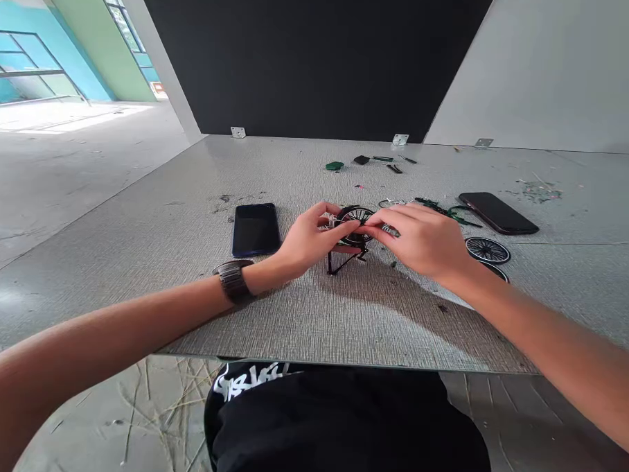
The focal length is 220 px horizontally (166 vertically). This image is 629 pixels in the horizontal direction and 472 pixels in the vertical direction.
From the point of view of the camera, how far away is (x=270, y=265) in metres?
0.235

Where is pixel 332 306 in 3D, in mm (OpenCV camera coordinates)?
(22, 115, 272)

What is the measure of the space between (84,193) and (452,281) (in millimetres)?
2412

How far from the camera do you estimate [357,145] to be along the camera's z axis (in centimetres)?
72.0

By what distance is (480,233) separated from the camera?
380mm

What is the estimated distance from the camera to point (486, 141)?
2.365 ft

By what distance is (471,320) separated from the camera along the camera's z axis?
26.4 cm

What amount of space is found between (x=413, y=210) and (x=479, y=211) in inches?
11.07

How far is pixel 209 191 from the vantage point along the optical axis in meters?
0.466

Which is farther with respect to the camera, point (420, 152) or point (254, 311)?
point (420, 152)

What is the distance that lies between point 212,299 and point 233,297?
0.020m

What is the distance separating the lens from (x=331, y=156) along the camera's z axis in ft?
2.030

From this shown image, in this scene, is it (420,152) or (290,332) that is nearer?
(290,332)

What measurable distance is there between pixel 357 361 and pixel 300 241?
17.1 cm

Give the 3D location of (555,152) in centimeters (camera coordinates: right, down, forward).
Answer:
(83.9, -38.7, 72.2)

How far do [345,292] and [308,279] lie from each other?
0.178 feet

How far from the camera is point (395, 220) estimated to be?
23.2cm

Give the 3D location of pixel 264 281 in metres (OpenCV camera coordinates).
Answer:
(-0.054, 0.065, 0.238)

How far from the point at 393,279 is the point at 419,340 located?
93 millimetres

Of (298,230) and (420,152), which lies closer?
(298,230)

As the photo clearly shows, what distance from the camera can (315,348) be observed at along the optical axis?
23.7 cm
